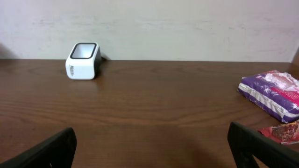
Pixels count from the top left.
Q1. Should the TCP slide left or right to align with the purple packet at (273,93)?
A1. From what I can see, right.

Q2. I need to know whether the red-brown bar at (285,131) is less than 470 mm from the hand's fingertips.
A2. yes

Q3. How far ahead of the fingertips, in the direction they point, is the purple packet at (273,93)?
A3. Looks like 228 mm.

